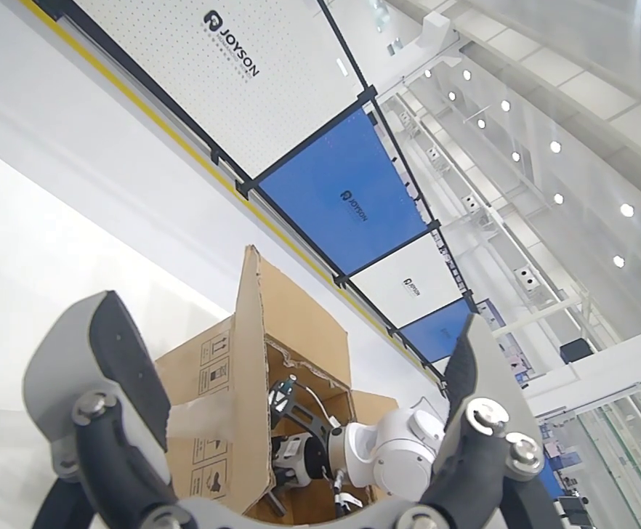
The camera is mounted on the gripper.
Query: Between pixel 389,315 and pixel 608,243, which is further from where the shot was taken?
Result: pixel 608,243
Query: Is pixel 62,108 further away from the camera than pixel 200,41?
Result: no
Query: So how much further back is pixel 522,62 than pixel 230,16, then, in feet?
Result: 13.6
Query: please estimate depth for pixel 597,236
Use feet.
Result: 19.9
Query: Estimate the real-world distance between pixel 200,41 and pixel 62,108. Use feet.
Result: 3.0
